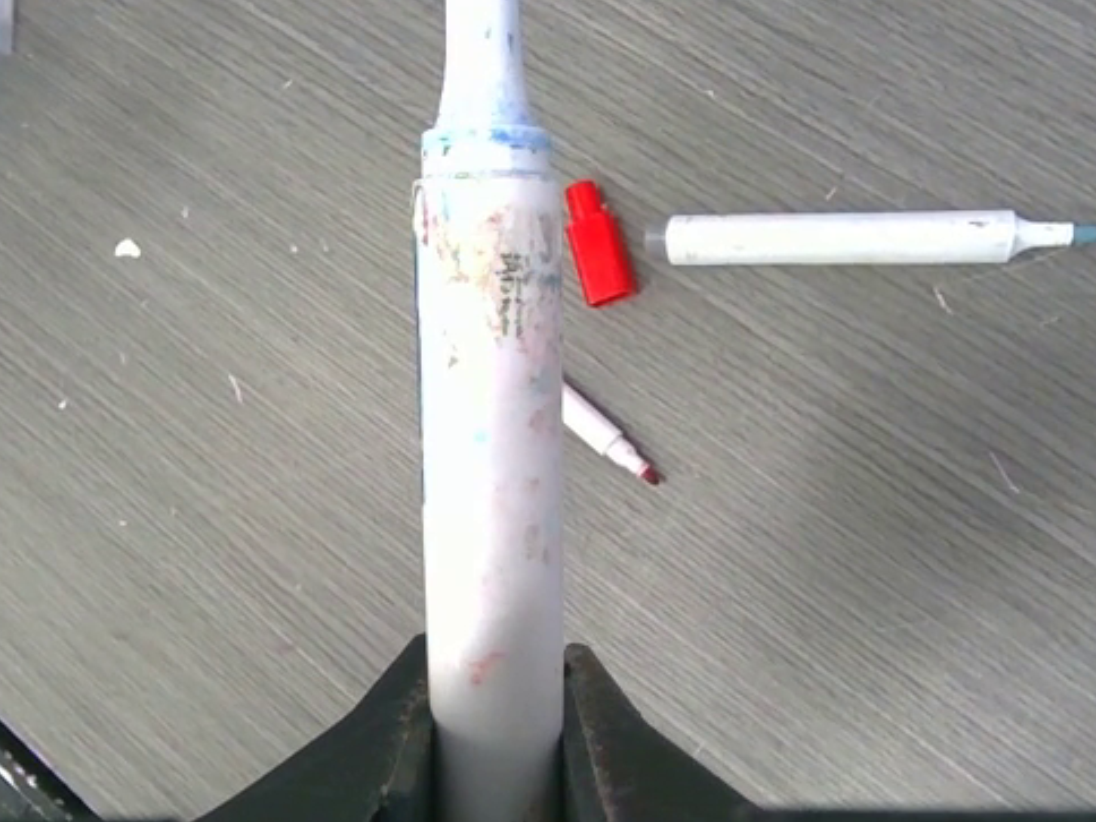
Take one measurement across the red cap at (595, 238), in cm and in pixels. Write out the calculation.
Actual size ≈ 3.5 cm
Edges: (580, 182), (614, 302)
Size in the image = √((614 - 580)² + (302 - 182)²) = 125 px
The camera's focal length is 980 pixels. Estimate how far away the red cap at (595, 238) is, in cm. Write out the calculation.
Depth = focal length × actual size / size in the image = 980 × 3.5 / 125 = 27.4 cm
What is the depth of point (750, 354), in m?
0.27
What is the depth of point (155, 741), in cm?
36.3
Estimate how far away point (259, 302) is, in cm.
32.3
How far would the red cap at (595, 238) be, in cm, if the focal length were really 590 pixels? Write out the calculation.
Depth = focal length × actual size / size in the image = 590 × 3.5 / 125 = 16.5 cm
